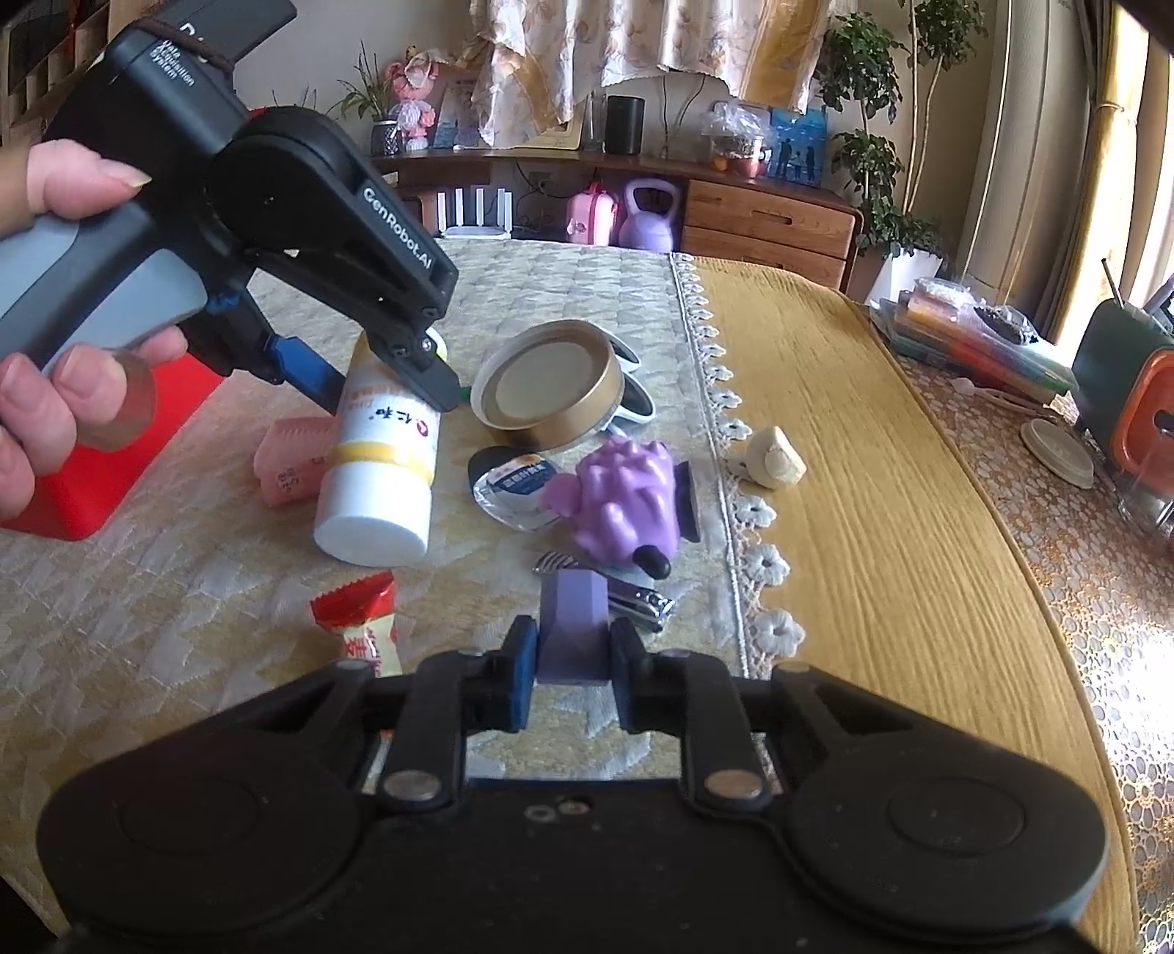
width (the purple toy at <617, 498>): 5 cm
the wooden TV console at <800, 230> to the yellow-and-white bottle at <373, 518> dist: 159 cm
